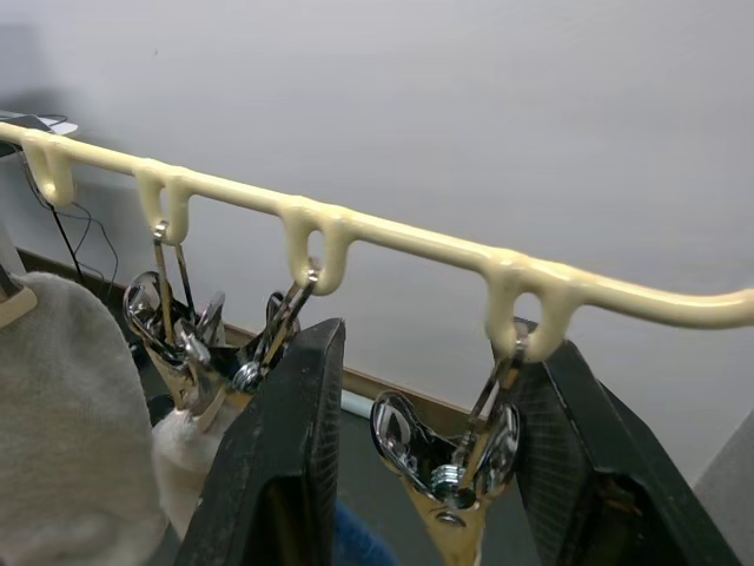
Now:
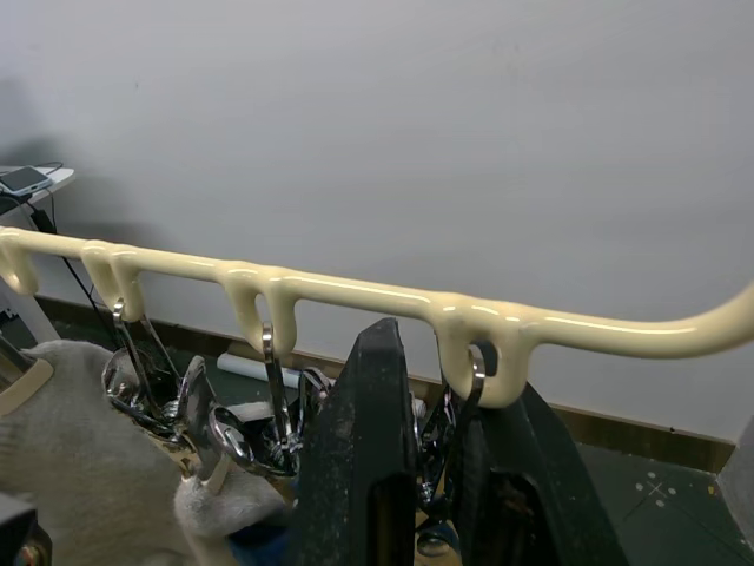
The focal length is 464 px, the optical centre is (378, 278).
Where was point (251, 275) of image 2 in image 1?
[313, 211]
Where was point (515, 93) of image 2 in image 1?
[531, 114]
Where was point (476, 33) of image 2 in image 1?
[502, 49]
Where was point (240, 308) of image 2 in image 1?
[297, 241]
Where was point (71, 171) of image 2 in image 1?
[74, 127]
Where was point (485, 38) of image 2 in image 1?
[511, 55]
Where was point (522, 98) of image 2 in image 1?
[538, 119]
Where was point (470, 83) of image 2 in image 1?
[489, 97]
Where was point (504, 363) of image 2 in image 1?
moved
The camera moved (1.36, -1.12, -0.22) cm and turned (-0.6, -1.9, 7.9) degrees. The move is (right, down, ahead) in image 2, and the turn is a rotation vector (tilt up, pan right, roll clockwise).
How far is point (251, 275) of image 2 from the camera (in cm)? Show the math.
In image 1: (313, 211)
Lens distortion: small
With the camera's turn undone = (313, 211) rotated by (0.6, 1.9, -7.9) degrees = (320, 215)
Disparity in x = 320 - 251 = 69 px
Pixels from centre = 320 - 378 = -58 px
Depth = (focal length × move right - pixels from centre × move ahead) / disparity = (464 × 1.36 - (-58) × (-0.22)) / 69 = (631.04 - 12.76) / 69 = 618.28 / 69 = 9.0 cm
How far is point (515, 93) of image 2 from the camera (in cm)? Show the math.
In image 1: (531, 114)
Lens distortion: small
With the camera's turn undone = (531, 114) rotated by (0.6, 1.9, -7.9) degrees = (524, 86)
Disparity in x = 524 - 515 = 9 px, too small to triangulate
Depth by eye ≈ 70.3 cm
